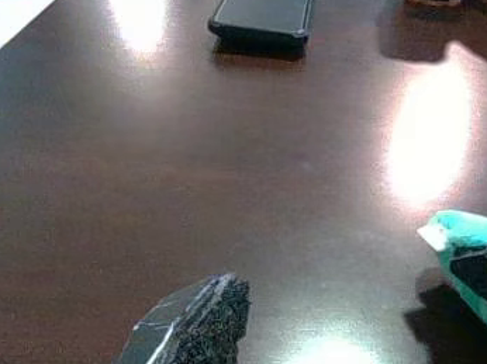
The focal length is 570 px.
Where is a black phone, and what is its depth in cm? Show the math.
Location: (263, 7)
Opposite edges: (220, 1), (310, 13)
Apparent span = √((310 - 220)² + (13 - 1)²) = 91 px
Real span ≈ 7.2 cm
Distance = focal length × real span / apparent span = 570 × 7.2 / 91 = 45.1 cm
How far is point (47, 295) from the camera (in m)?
0.23
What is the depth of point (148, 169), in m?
0.30
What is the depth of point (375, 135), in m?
0.35
